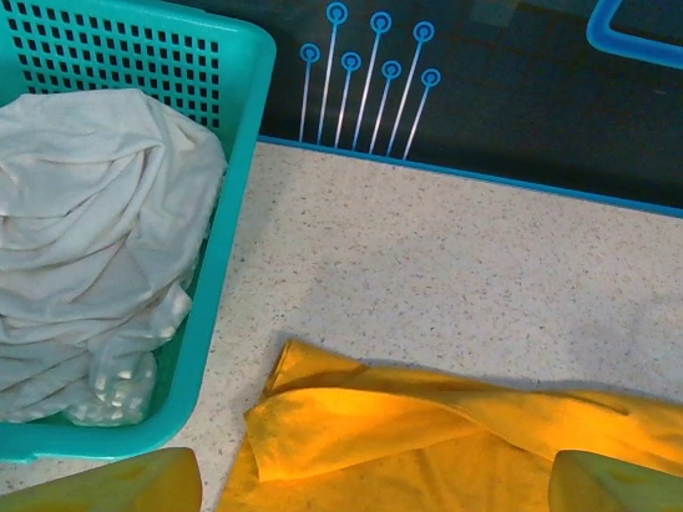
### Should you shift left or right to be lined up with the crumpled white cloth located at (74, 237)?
left

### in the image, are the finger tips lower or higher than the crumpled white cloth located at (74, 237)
lower

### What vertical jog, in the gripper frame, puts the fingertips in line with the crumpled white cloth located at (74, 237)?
down 4.5cm

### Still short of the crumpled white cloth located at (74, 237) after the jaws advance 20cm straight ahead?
yep

